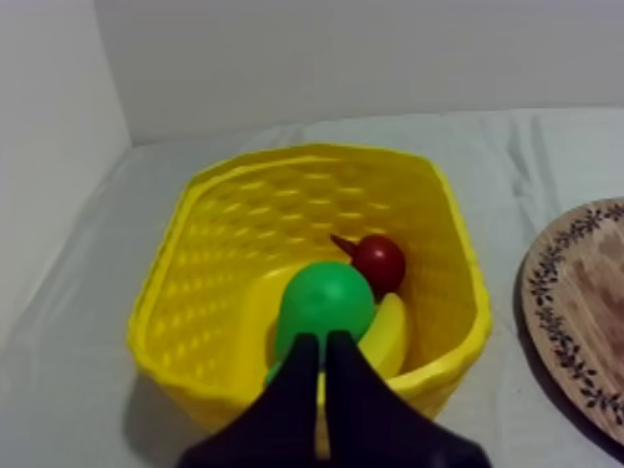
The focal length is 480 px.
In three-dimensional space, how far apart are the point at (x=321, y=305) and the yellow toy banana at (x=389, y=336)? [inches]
2.0 inches
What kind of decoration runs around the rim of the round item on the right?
A dark leafy vine pattern
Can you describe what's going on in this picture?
A yellow container sits on a pale, slightly wrinkled surface, with a rounded green object, a dark red one and a curved yellow one inside. Part of a round decorated plate shows at the right, and dark gripper fingers reach in from the bottom. Plain pale walls are behind and to the left.
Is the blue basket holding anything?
The basket is yellow, and yes, it holds several items.
